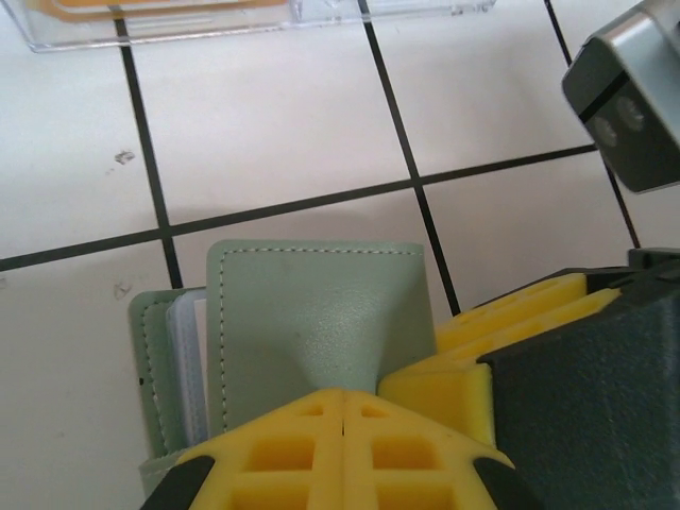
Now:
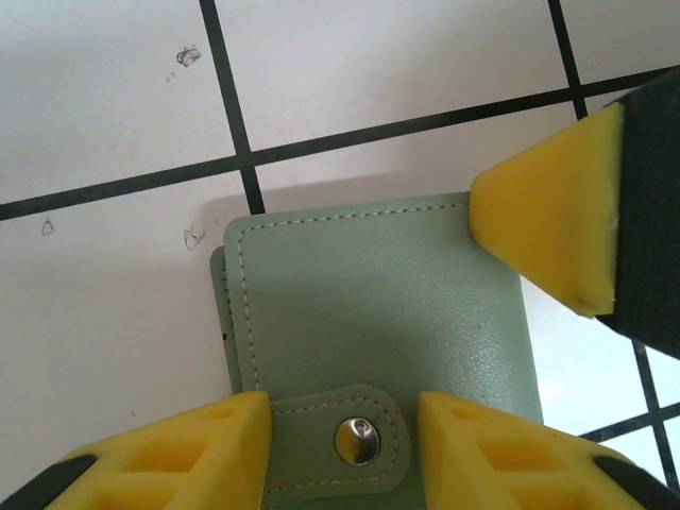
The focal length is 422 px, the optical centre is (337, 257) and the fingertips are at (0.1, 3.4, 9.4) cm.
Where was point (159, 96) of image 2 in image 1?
[100, 185]
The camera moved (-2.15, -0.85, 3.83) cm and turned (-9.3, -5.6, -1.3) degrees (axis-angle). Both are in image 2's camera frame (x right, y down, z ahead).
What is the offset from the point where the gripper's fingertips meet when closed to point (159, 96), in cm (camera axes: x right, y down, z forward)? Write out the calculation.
Match in image 1: (100, 185)
Lens distortion: small, but there's too little parallax to triangulate reliably
Depth by eye ≈ 10.9 cm
Right of the camera = (x - centre x) · depth / focal length = (159 - 337) · 10.9 / 422 = -4.6 cm
Down from the camera = (y - centre y) · depth / focal length = (96 - 257) · 10.9 / 422 = -4.2 cm
Offset = (right, down, depth) - fingertips = (-4.6, -4.2, 10.9) - (0.1, 3.4, 9.4) = (-4.7, -7.6, 1.5) cm
Between the fingers? no
